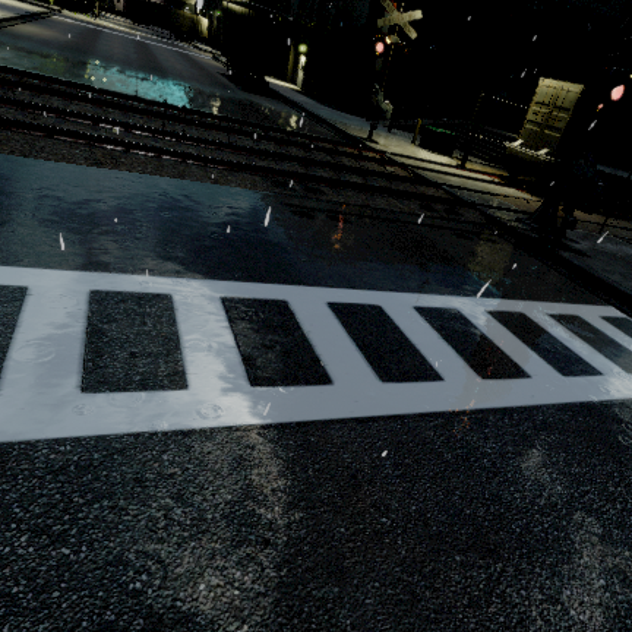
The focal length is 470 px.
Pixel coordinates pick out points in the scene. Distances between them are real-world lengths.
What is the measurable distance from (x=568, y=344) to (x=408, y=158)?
1459cm

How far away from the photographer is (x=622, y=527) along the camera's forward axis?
3.67m

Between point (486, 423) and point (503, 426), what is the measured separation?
20 cm

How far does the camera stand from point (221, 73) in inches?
1560

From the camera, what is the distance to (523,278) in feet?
31.4

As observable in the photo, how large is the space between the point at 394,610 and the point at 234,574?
1011 millimetres

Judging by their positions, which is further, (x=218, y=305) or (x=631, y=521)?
(x=218, y=305)

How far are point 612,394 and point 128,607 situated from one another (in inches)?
237

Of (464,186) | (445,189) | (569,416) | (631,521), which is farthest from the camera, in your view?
(464,186)

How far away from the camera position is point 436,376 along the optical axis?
5.32 meters

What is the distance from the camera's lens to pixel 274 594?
2.67 metres

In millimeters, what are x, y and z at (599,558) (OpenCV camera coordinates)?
(2239, 1915, 3326)

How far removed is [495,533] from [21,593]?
10.1ft

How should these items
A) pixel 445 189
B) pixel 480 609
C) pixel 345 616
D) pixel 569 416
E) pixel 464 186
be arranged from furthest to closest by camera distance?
pixel 464 186 → pixel 445 189 → pixel 569 416 → pixel 480 609 → pixel 345 616

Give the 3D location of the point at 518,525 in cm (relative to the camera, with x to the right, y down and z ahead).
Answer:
(164, 170, 348)

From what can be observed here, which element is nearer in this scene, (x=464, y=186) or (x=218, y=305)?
(x=218, y=305)

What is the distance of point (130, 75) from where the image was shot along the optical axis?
78.8 ft

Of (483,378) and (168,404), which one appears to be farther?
(483,378)

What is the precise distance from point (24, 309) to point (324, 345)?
3004 millimetres

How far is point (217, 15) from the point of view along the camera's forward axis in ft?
269

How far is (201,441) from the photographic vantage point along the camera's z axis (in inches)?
146

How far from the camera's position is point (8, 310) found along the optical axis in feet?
15.8

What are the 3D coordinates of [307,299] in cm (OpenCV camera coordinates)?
(-9, -20, 646)
